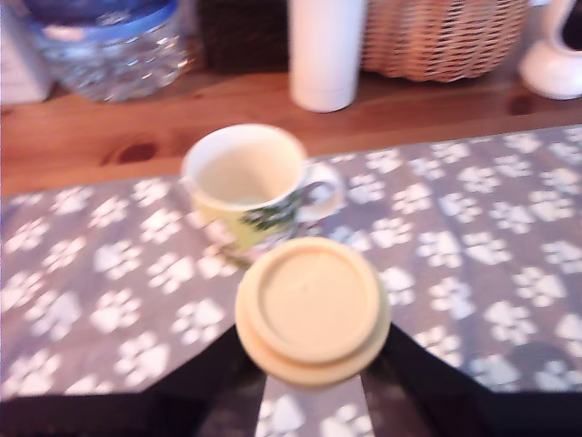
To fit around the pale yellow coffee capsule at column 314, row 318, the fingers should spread 0.03 m.
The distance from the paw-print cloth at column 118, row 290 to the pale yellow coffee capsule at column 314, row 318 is 0.26 m.
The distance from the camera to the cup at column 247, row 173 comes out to 0.33 m.
